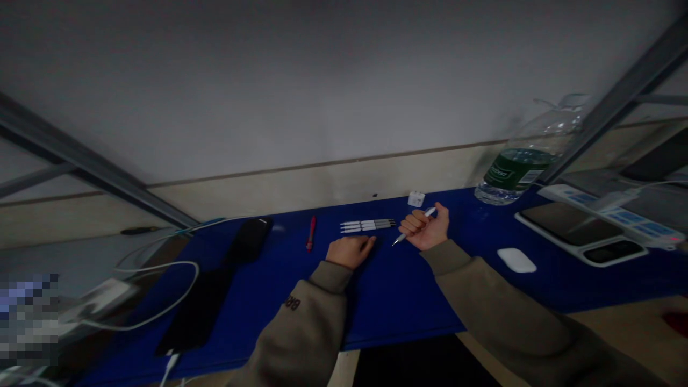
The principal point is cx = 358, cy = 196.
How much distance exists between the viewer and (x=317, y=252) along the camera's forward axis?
1.367 feet

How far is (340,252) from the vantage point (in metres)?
0.348

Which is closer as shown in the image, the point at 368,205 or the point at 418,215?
the point at 418,215

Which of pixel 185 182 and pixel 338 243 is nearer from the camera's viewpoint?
pixel 338 243

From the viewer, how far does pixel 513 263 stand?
341 mm

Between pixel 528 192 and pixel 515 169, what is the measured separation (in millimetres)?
189

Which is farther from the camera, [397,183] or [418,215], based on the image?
[397,183]

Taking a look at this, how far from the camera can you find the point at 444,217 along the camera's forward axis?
35.9 cm

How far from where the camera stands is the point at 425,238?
34.1 cm

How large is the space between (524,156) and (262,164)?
0.640 m

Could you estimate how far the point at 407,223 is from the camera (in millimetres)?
372

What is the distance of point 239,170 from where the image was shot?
41.4cm

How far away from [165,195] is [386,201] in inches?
24.34

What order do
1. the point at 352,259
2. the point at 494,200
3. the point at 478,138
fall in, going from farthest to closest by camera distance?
the point at 494,200 → the point at 478,138 → the point at 352,259

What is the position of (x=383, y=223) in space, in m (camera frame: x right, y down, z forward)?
(0.066, 0.097, 0.465)

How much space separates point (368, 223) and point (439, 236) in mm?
185

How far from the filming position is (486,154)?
0.475 m

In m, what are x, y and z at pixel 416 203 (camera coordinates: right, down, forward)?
(0.167, 0.030, 0.505)

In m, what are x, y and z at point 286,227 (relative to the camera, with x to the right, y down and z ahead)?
(-0.203, 0.117, 0.494)

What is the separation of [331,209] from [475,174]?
1.551 feet

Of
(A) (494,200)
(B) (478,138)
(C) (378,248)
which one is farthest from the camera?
(A) (494,200)

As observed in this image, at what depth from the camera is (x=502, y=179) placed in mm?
434

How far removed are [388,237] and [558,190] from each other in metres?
0.508
